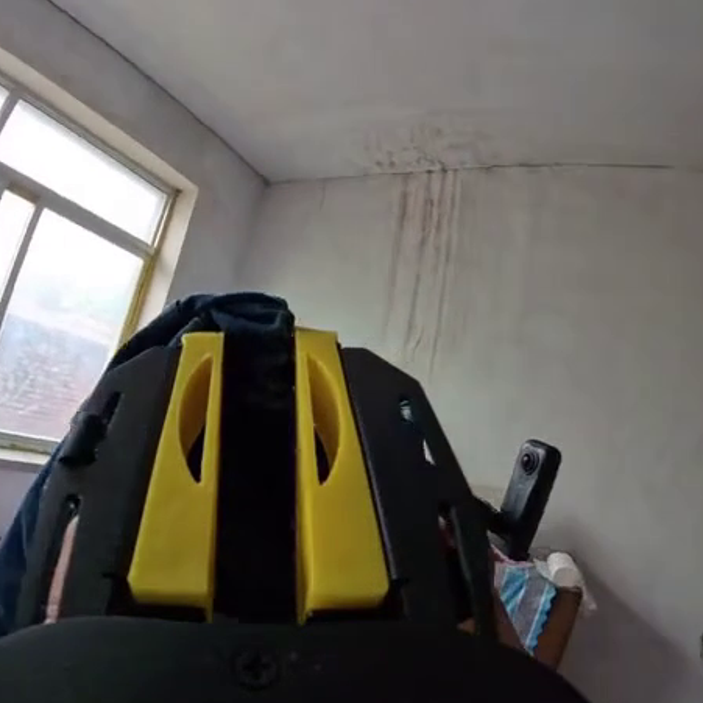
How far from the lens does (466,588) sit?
0.070 meters

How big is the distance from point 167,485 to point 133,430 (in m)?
0.015

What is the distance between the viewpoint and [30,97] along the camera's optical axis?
1.731 meters

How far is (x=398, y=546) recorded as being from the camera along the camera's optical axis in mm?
73

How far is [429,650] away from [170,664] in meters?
0.034

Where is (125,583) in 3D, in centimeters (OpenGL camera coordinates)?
(-3.4, -3.8, -5.8)

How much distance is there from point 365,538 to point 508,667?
0.032m

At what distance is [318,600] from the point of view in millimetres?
64

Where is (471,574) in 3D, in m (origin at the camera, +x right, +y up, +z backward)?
(0.023, -0.038, -0.072)

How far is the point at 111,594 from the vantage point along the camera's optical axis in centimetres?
5.5

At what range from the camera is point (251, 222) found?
3.391 meters

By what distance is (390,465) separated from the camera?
0.087 meters

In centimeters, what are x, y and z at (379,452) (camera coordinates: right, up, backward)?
(0.6, -2.0, -8.9)

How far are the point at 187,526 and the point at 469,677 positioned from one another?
5.0cm

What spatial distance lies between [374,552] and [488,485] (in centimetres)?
238.3

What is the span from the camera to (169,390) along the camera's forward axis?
0.298 ft

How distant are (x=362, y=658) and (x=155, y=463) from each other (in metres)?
0.050

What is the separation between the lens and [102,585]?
5.5 centimetres
